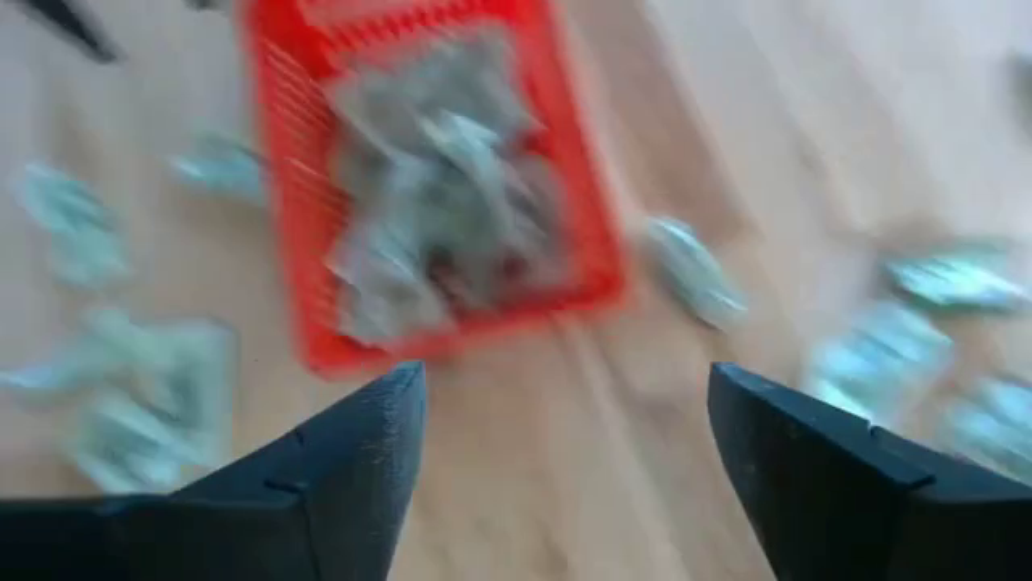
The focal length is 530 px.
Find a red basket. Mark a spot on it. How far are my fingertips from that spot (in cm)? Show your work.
Where the fingertips would meet: pixel (574, 381), depth ≈ 10.9 cm
Red basket: pixel (307, 33), depth ≈ 21.8 cm
Forward = object depth - fingertip depth = 21.8 - 10.9 = 10.9 cm
Right of the fingertips ≈ -10.1 cm
Down from the fingertips ≈ -12.7 cm
Total distance = sqrt(forward^2 + right^2 + down^2) = sqrt(10.9^2 + (-10.1)^2 + (-12.7)^2) = 19.5 cm
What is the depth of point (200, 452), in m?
0.223
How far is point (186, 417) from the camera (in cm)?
22.7
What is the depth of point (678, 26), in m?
0.255
